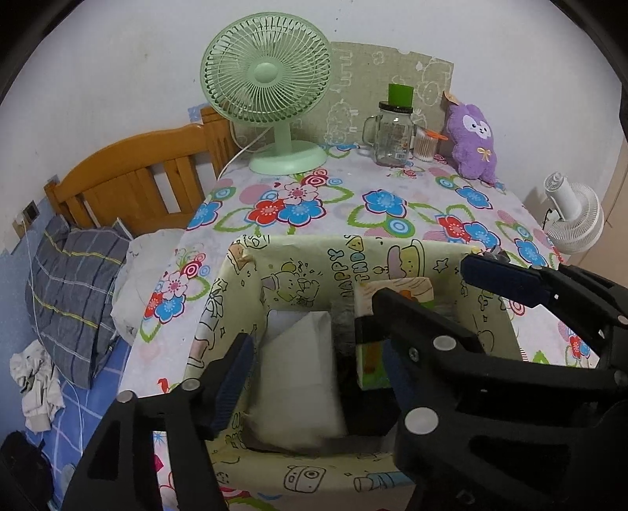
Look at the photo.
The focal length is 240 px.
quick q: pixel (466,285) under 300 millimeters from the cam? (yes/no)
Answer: Yes.
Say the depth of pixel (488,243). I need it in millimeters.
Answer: About 316 millimeters.
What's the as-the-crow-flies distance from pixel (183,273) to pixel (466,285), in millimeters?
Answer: Approximately 320 millimeters.
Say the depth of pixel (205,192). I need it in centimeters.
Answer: Roughly 66.3 centimeters.
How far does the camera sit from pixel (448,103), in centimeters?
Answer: 44.3 centimeters.
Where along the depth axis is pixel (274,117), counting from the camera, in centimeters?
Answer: Pixel (274,117) sits about 34.5 centimeters away.
